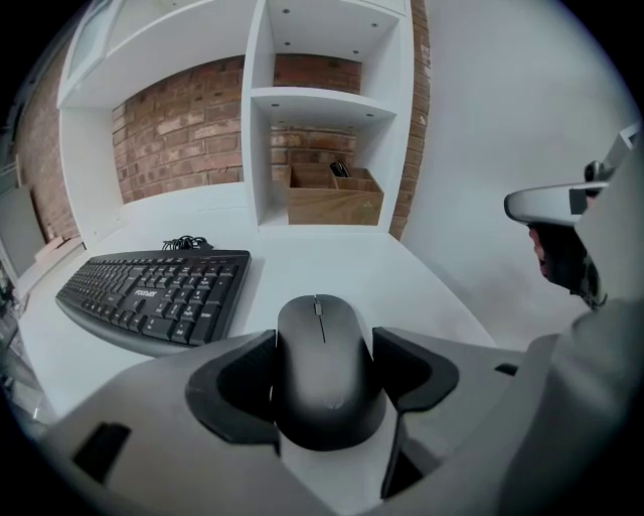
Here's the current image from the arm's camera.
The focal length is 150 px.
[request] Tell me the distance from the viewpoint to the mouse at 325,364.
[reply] Approx. 7.6 centimetres.
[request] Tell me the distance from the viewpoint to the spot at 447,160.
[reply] Approx. 41.1 centimetres.
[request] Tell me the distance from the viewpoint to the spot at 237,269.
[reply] Approx. 15.9 centimetres.
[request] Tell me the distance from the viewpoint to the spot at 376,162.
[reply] Approx. 30.4 centimetres.
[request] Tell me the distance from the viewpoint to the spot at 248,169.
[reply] Approx. 22.6 centimetres.
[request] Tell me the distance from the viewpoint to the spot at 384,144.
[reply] Approx. 26.3 centimetres.
